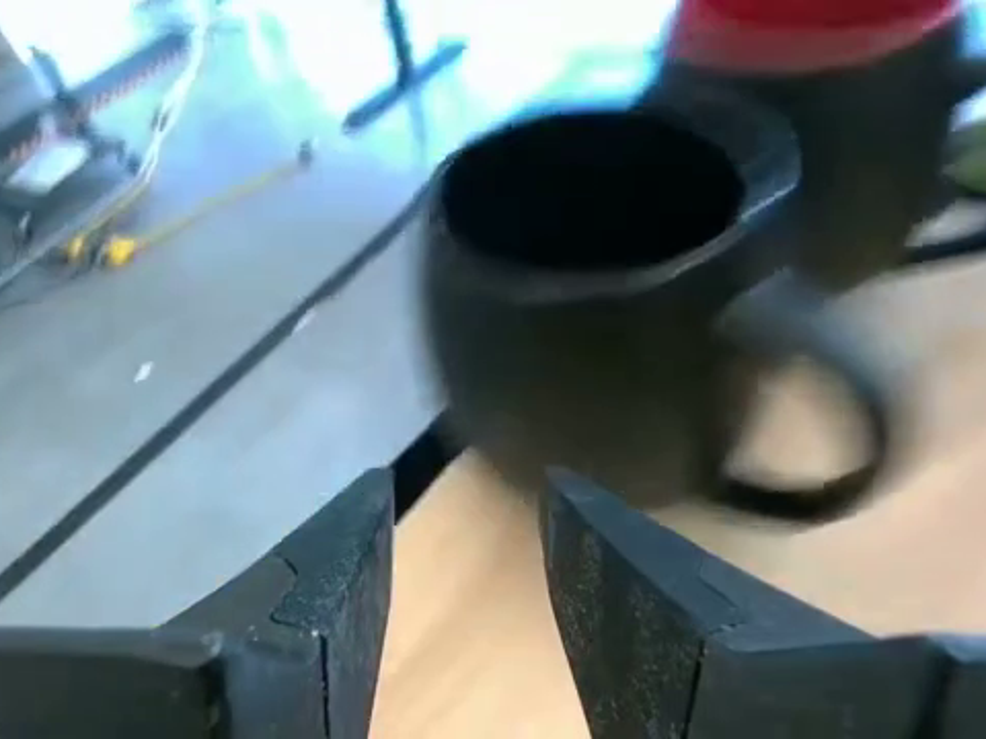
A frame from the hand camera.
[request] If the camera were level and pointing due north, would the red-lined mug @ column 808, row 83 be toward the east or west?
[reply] east
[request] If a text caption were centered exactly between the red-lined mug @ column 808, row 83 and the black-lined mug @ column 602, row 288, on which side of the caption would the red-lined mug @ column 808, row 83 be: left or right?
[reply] right
